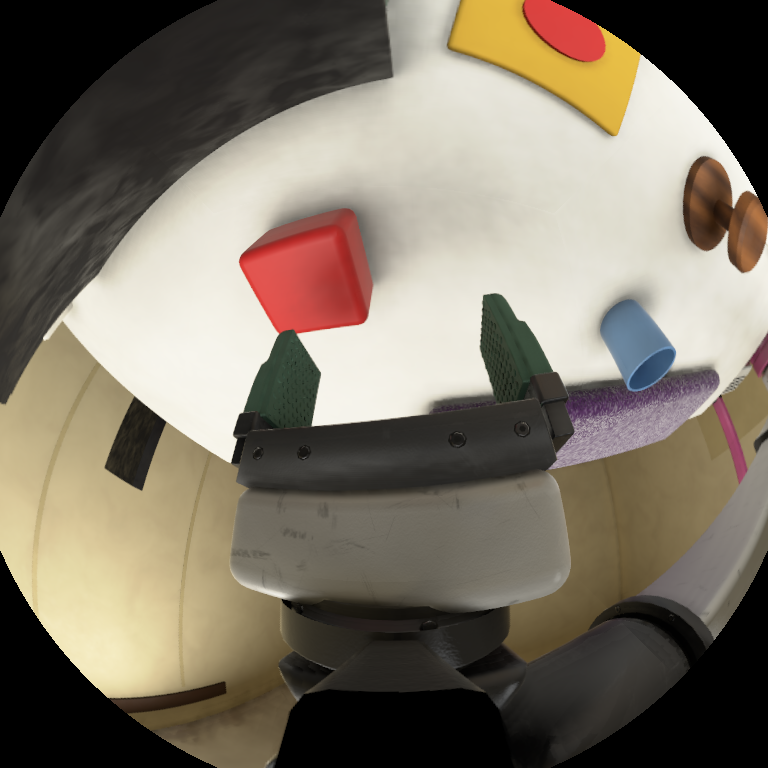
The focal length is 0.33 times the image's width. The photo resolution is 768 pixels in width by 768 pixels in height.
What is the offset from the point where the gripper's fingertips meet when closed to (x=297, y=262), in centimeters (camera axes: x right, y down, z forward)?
(-5.4, -4.7, 0.1)

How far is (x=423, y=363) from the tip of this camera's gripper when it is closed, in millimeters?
155

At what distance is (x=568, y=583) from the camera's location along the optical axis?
6.406ft

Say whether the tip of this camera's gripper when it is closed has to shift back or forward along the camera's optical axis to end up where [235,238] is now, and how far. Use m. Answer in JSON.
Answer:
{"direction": "forward", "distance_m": 0.032}

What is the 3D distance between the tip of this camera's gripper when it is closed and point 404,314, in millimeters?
106

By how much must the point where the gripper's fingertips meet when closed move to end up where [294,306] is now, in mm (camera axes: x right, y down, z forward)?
(-64, -28, 28)

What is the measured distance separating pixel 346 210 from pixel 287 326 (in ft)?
0.302

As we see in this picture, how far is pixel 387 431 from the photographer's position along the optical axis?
0.222 ft

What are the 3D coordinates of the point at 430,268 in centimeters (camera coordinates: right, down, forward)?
(3.7, -9.3, 18.6)

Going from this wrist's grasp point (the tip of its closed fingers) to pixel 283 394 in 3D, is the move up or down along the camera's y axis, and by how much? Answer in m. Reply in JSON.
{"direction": "down", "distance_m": 0.029}

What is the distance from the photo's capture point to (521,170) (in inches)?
4.32

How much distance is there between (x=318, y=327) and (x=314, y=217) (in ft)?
0.259

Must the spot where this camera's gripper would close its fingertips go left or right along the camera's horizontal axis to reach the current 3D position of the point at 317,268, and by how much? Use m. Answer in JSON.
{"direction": "left", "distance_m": 0.043}

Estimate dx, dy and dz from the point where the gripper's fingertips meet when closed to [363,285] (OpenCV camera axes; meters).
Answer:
(-0.017, -0.041, 0.030)

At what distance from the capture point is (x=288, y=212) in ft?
0.487

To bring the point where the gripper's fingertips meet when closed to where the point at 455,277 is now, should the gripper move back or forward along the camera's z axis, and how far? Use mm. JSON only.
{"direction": "forward", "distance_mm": 61}

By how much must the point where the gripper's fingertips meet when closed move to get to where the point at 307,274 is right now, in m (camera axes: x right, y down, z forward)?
(-0.050, -0.042, 0.008)

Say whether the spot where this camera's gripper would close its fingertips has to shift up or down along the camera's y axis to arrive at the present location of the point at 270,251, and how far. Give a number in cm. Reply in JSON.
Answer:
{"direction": "up", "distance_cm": 5.4}

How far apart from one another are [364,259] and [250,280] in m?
0.081

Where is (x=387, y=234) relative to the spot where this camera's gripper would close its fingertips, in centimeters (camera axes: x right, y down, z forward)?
(-0.1, -8.7, 3.6)
